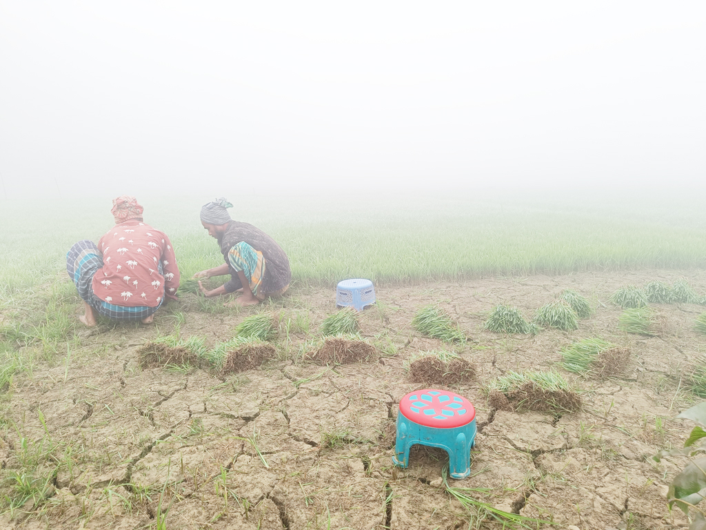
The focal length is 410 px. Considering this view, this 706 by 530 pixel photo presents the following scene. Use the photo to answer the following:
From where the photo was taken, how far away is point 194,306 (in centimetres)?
445

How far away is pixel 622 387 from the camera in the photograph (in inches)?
104

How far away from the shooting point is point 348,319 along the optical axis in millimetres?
3627

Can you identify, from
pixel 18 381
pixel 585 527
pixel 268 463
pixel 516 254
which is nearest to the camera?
pixel 585 527

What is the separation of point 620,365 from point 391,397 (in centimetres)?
164

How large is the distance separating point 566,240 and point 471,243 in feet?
5.33

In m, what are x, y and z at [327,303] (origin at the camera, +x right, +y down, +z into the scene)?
(-0.29, 0.42, 4.55)

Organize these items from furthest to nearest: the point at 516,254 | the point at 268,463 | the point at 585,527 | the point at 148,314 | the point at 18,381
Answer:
the point at 516,254 > the point at 148,314 > the point at 18,381 > the point at 268,463 > the point at 585,527

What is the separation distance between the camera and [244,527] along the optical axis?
5.27 feet

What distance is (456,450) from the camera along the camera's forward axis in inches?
70.1

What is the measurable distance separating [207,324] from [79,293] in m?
1.12

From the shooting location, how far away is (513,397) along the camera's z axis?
2.43m

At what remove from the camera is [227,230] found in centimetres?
457

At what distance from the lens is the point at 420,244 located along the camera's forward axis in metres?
6.92

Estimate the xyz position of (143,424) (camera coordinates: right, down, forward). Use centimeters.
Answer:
(-117, 89, 230)

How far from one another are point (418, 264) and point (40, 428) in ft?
13.7

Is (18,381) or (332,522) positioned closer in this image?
(332,522)

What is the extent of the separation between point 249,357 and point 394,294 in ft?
7.40

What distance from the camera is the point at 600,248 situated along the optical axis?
6.20 m

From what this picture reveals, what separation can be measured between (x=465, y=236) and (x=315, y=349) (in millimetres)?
5453

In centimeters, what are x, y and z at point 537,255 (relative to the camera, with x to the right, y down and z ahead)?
(260, -13, 582)

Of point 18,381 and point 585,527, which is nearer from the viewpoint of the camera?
point 585,527
